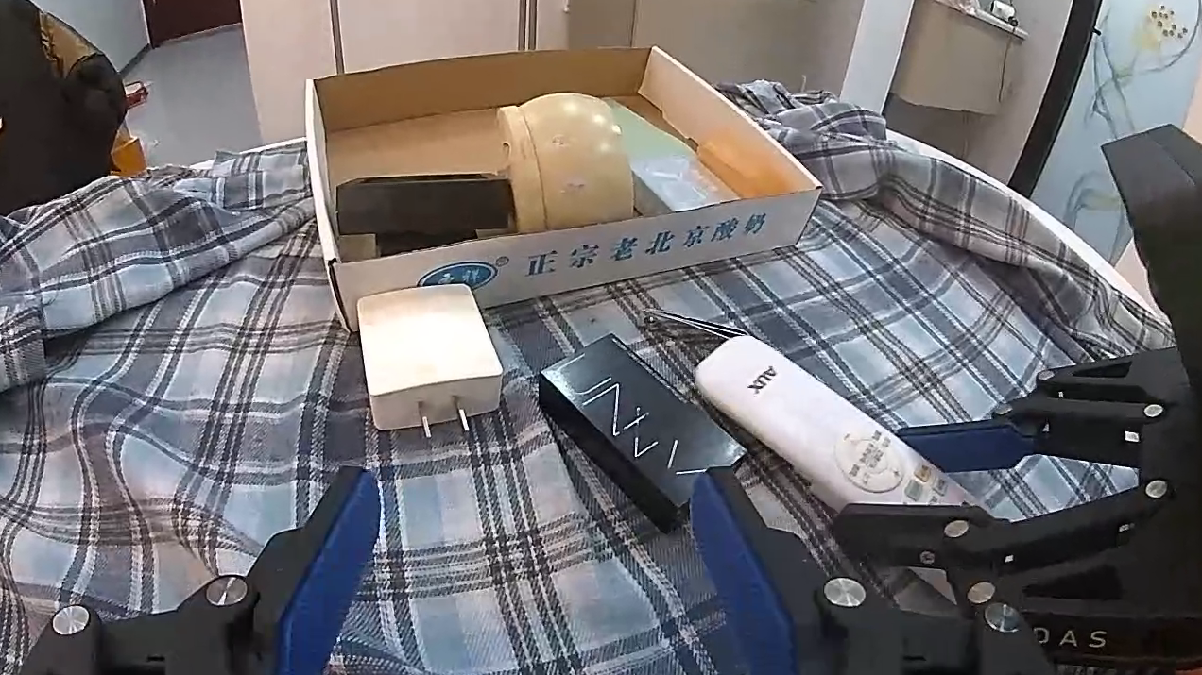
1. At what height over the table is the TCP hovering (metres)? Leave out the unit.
0.047
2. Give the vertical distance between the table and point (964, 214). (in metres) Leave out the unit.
0.028
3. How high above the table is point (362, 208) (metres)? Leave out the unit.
0.043
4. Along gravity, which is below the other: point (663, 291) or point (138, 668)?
point (663, 291)
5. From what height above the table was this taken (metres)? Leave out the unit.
0.162
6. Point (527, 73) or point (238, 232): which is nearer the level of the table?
point (238, 232)
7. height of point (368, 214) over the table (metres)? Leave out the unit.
0.041
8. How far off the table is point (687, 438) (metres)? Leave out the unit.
0.017
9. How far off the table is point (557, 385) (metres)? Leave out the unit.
0.017
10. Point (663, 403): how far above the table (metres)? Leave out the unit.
0.017
